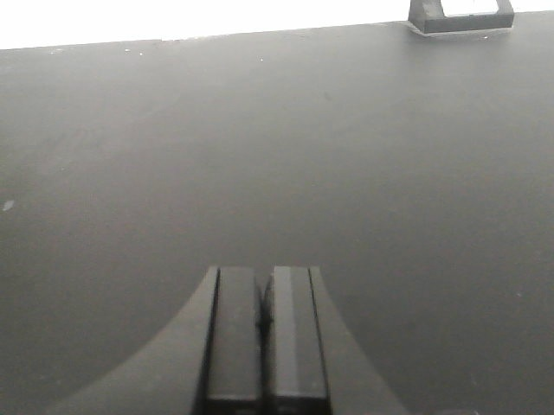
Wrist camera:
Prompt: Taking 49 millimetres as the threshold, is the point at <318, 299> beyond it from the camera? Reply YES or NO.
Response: YES

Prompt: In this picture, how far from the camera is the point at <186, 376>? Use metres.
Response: 0.072 metres

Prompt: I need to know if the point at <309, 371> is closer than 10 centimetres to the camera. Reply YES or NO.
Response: YES

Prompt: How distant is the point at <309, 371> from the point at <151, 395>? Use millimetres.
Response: 28 millimetres

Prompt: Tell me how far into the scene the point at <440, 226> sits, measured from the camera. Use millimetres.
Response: 325 millimetres

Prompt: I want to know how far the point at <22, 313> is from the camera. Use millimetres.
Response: 279 millimetres

